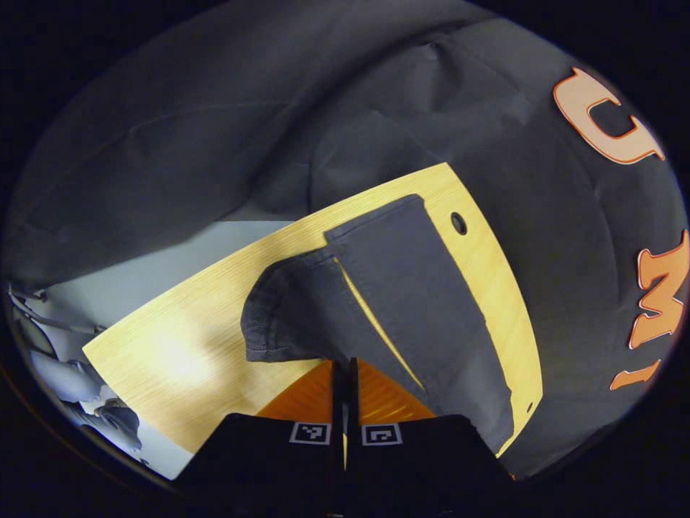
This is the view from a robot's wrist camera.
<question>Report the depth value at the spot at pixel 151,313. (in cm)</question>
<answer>17.2</answer>
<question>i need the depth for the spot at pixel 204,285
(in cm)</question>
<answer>21.2</answer>
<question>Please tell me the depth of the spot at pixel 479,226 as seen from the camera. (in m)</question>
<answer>0.567</answer>
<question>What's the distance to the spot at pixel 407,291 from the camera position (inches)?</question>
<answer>13.7</answer>
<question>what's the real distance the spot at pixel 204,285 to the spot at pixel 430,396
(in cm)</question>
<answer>38.8</answer>
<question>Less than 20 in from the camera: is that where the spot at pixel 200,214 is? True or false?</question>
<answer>false</answer>
